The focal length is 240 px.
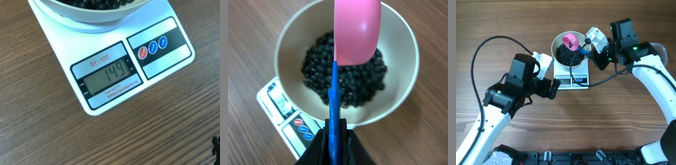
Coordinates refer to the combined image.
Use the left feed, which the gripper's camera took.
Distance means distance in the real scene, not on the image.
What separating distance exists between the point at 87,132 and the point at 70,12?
0.455 ft

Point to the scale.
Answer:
(58, 18)

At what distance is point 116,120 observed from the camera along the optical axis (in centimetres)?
28.2

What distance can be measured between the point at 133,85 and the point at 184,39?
3.38 inches

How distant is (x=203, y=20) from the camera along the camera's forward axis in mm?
318

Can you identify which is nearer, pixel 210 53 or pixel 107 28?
pixel 107 28

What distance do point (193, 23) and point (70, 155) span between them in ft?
0.750

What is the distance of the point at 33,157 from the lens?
26.3 centimetres

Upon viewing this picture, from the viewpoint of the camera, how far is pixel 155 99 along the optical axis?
293 mm

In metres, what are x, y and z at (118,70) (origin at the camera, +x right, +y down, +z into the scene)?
(0.010, -0.014, 0.273)

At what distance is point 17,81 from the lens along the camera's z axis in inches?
10.70

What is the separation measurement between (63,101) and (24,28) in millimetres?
100

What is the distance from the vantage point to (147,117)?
28.8 centimetres

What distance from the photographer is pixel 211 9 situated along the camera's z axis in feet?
1.058

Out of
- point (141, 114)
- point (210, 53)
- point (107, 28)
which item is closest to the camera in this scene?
point (107, 28)

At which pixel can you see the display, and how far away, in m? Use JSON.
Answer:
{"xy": [109, 72], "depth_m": 0.271}

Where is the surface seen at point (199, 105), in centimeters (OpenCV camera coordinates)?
(11.1, 2.8, 30.0)

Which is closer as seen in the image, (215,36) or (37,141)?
(37,141)

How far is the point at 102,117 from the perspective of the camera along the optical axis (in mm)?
280
